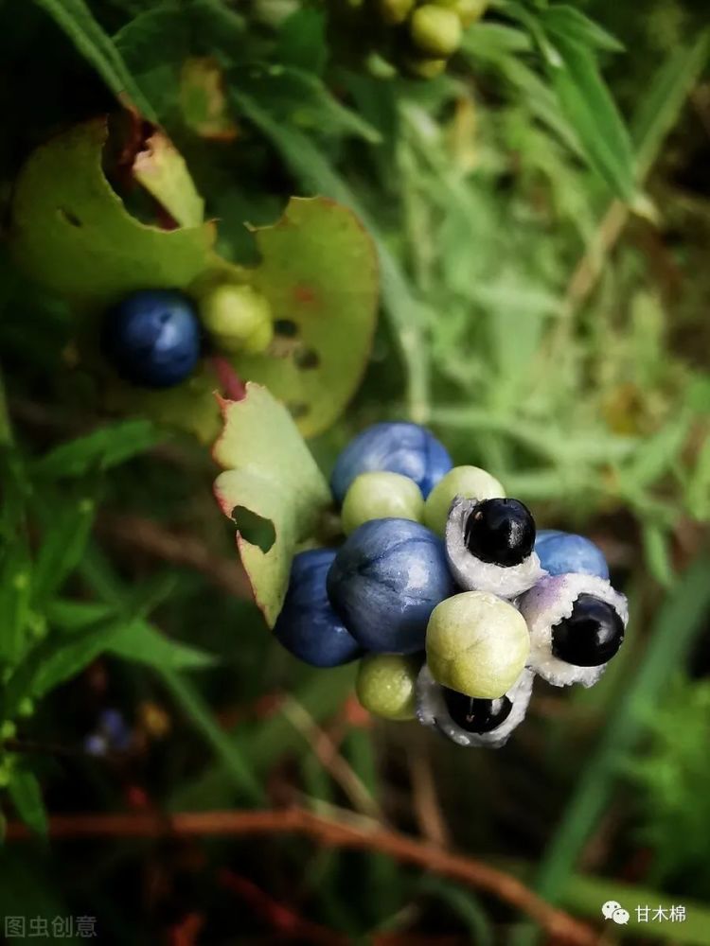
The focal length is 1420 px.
depth to the small green fruit at <477, 644>:
48 millimeters.
the chewed leaf at <267, 490> z-depth:
58 millimeters.
the glossy black seed at <588, 633> or pixel <242, 198> farther away:
Pixel <242, 198>.
direct distance the glossy black seed at <588, 633>–the small green fruit at <477, 644>:
4 millimeters.
the chewed leaf at <267, 490> to the cluster of berries at <448, 593> straight line:
9 millimeters.
the cluster of berries at <448, 593> distance from viewpoint:
53 millimeters.
